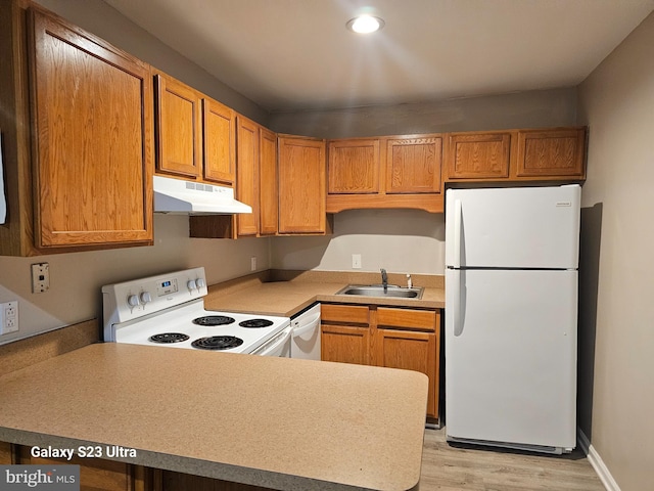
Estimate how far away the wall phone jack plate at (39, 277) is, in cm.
161.8
